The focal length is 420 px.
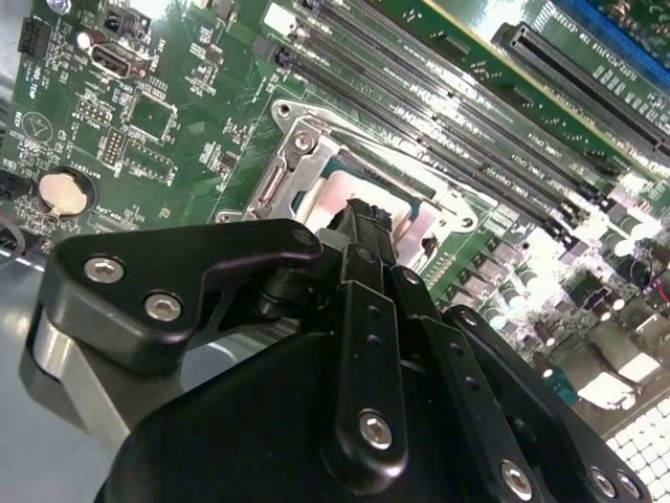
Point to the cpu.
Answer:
(341, 194)

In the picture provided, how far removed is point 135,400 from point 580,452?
8.4 cm

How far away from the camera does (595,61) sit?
156 millimetres

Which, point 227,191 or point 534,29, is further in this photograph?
point 227,191

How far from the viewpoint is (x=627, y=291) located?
0.20 m

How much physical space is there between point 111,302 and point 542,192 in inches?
6.77

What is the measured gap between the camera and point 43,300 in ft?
0.23

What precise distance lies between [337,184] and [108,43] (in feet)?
0.32

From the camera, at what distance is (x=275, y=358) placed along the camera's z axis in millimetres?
76

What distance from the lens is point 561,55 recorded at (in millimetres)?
148

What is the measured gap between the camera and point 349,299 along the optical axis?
9.2cm

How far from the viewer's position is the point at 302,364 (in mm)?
77

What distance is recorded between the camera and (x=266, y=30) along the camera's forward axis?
0.14 m

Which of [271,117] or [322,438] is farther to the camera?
[271,117]

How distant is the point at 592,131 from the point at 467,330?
8.2 centimetres

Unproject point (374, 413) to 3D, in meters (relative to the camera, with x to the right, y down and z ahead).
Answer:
(0.007, 0.026, 0.066)

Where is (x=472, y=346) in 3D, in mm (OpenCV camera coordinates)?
(37, 25, 109)

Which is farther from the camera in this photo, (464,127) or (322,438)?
(464,127)
